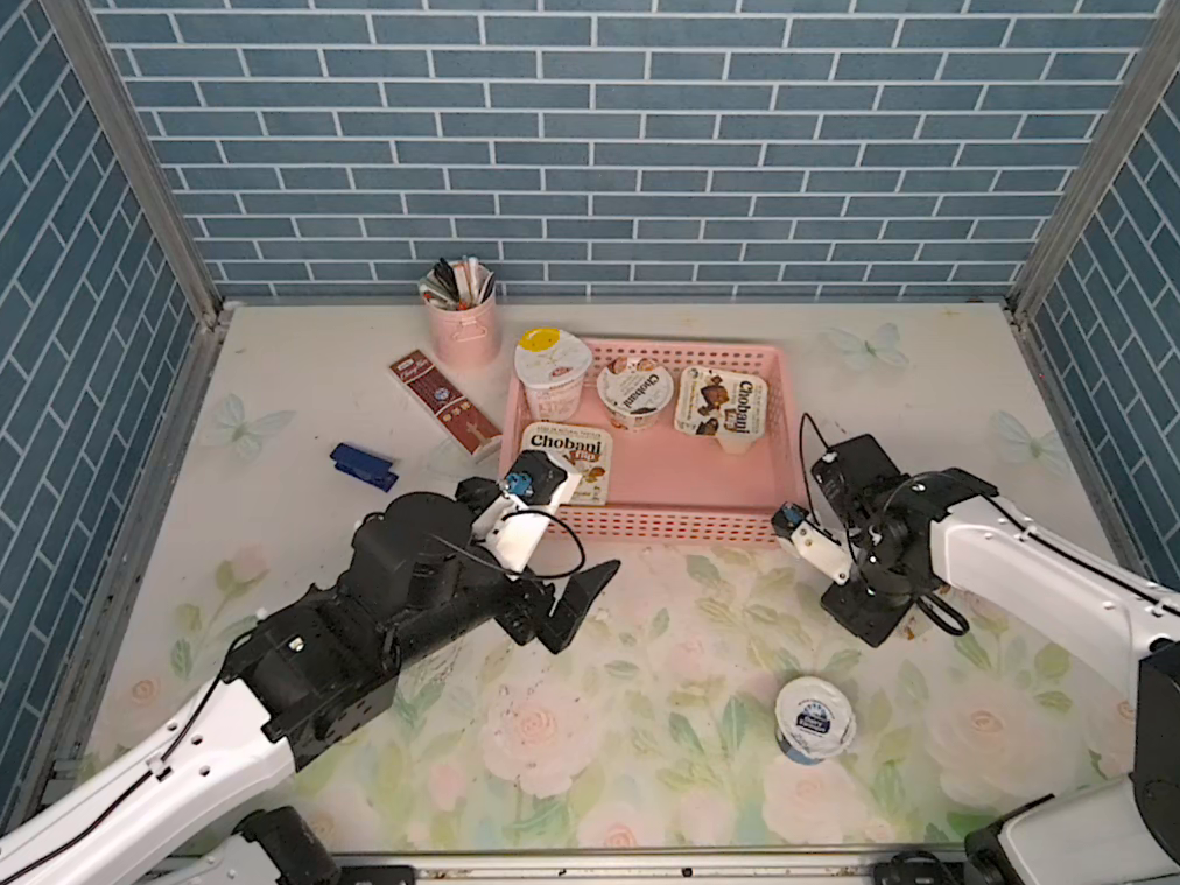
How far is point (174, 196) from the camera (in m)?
1.117
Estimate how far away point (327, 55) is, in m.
0.976
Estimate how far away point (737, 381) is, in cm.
108.4
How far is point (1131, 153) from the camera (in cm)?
104.3
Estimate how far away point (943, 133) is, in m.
1.059
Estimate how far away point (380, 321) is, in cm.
121.5
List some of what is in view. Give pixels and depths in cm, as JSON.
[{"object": "round Chobani yogurt dark", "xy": [632, 392], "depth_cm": 105.9}, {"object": "white yellow yogurt cup", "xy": [554, 364], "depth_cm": 102.6}, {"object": "small blue white yogurt cup", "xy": [815, 718], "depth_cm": 80.8}, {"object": "square Chobani flip chocolate", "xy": [710, 399], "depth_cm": 106.6}, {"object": "pens in cup", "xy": [447, 285], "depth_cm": 111.5}, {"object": "pink pen cup", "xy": [472, 337], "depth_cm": 109.6}]
